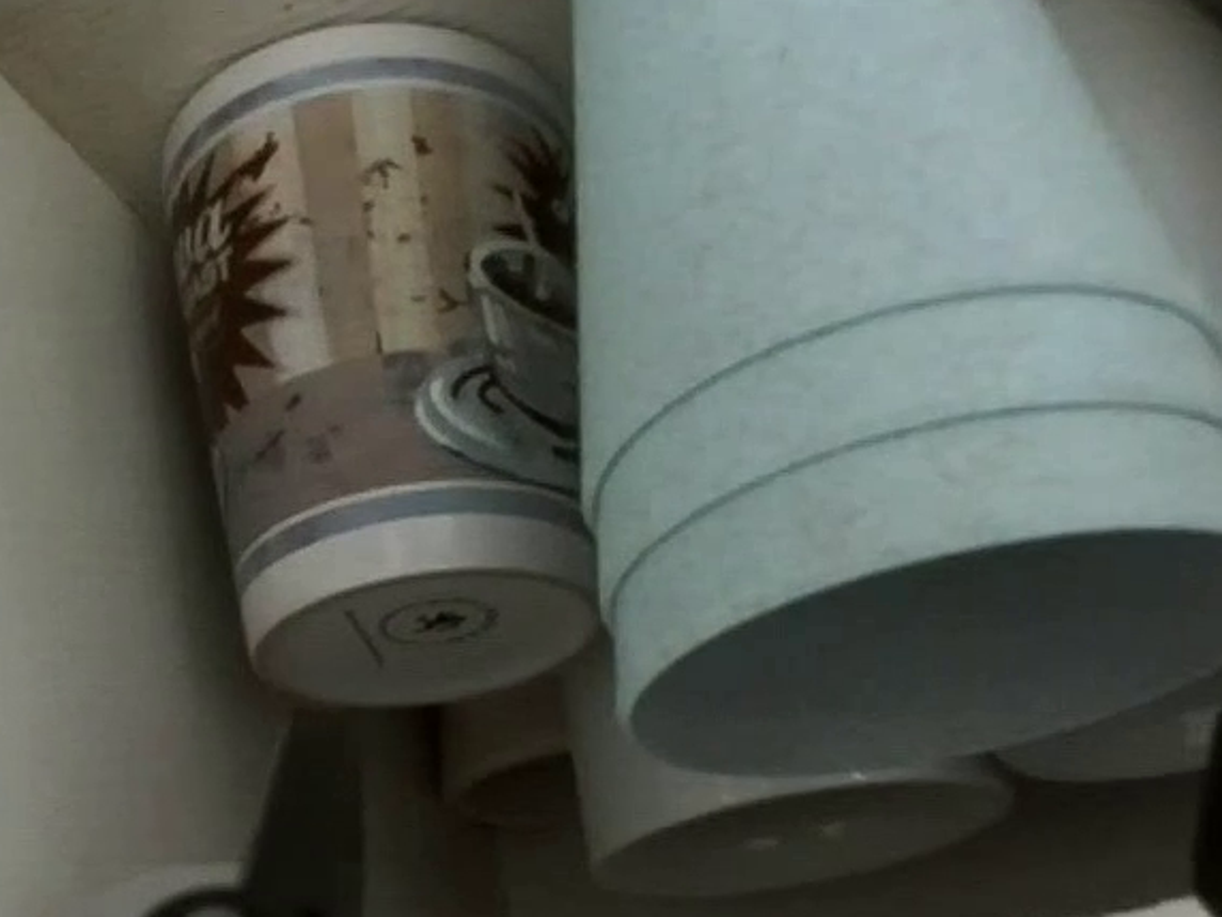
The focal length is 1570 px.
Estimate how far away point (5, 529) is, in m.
0.261
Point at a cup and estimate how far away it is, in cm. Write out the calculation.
Pixel: (370, 214)
Opposite edges: (354, 26), (410, 703)
Size in the image = √((410 - 354)² + (703 - 26)²) = 679 px
Real size ≈ 13.6 cm
Distance = focal length × real size / size in the image = 1570 × 13.6 / 679 = 31.4 cm
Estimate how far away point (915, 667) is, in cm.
20.7
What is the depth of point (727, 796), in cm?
33.1
